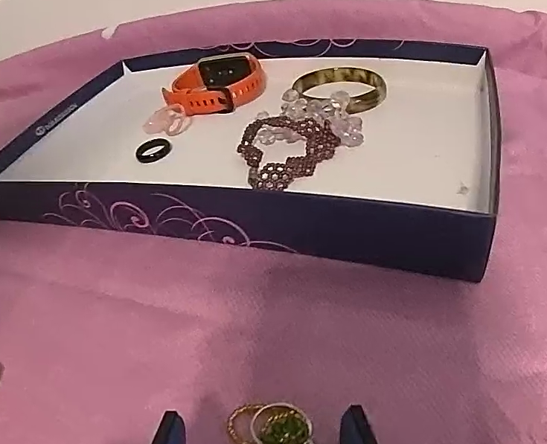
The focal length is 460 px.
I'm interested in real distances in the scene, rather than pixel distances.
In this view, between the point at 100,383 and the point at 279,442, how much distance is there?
0.073m

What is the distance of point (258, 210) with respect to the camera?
0.577ft

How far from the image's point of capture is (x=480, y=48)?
265 mm

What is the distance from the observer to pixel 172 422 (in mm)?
105

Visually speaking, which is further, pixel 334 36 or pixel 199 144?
pixel 334 36

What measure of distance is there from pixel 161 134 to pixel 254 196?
0.498ft

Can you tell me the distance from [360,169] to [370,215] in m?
0.072

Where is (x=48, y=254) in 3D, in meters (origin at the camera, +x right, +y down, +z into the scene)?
(-0.119, 0.014, 0.221)

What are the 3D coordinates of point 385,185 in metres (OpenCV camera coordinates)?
(0.052, -0.018, 0.211)

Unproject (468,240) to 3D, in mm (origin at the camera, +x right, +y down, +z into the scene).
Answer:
(66, 4, 146)

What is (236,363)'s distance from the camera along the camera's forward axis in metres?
0.148

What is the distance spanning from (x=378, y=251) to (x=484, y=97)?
0.160 meters

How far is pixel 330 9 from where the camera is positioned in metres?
0.368

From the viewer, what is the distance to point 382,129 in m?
0.253

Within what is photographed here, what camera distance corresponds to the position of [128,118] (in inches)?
13.12

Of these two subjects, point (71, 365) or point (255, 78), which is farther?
point (255, 78)

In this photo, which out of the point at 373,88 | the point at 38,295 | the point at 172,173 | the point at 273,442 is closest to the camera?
the point at 273,442

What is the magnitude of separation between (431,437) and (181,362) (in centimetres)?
8.8

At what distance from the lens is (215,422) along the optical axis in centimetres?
13.2

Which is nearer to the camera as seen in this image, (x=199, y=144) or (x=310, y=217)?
(x=310, y=217)

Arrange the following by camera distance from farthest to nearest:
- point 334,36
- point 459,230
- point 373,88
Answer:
point 334,36, point 373,88, point 459,230

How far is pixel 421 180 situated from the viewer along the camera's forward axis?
0.211 meters

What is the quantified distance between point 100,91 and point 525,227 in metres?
0.331
